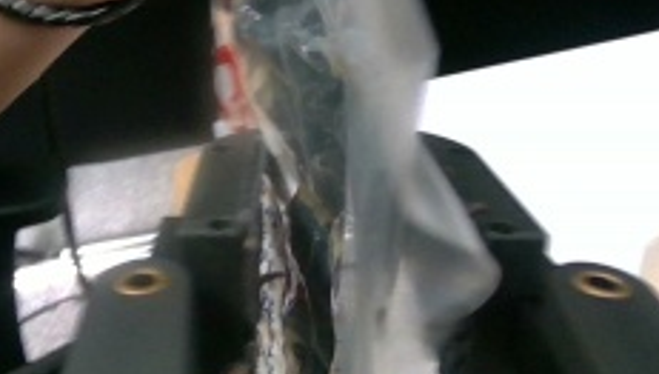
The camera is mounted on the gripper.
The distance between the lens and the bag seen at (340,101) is 8.2 cm.
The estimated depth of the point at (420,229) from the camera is 8.2 cm.
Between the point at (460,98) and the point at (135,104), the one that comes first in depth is the point at (460,98).
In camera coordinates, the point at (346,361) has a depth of 8.7 cm.
